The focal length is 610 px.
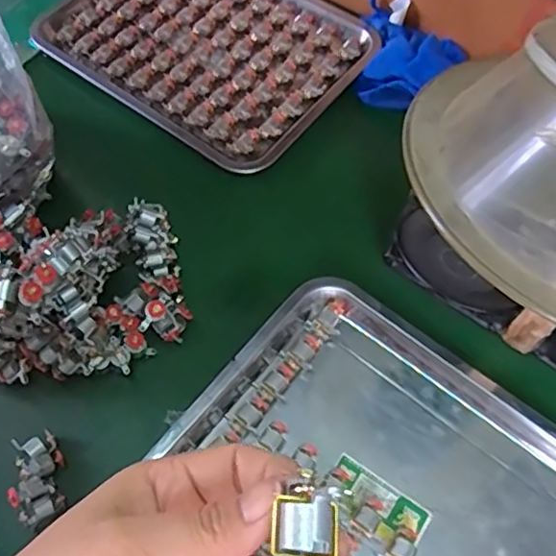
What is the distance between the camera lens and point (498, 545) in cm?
48.4

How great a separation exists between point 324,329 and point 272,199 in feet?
0.519

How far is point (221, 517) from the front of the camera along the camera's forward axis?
19.5 cm

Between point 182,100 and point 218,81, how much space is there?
47 millimetres

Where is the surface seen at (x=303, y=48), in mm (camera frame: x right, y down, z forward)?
(29, -266, 709)

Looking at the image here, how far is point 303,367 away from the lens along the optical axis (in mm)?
528

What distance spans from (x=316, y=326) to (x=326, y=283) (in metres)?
0.040

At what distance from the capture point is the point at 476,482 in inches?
19.69

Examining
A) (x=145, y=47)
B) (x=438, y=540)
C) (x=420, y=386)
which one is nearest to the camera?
(x=438, y=540)

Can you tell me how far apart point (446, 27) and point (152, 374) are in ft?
1.604

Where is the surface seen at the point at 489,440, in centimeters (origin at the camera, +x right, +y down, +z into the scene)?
(16.9, 13.0, 51.4)

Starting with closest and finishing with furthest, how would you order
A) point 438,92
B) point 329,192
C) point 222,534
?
point 222,534, point 438,92, point 329,192

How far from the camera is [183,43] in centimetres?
70.2

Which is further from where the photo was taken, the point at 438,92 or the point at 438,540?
the point at 438,540

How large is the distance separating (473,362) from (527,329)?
0.074m

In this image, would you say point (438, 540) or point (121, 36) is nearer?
point (438, 540)

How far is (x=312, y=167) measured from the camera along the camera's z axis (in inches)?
25.00

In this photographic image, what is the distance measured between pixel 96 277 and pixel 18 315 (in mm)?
80

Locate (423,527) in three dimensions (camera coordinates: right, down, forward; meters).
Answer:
(0.109, 0.189, 0.482)

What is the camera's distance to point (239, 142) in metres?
0.642

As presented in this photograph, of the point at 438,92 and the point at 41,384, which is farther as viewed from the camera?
the point at 41,384

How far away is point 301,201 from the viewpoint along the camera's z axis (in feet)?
2.054

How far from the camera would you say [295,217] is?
24.38 inches
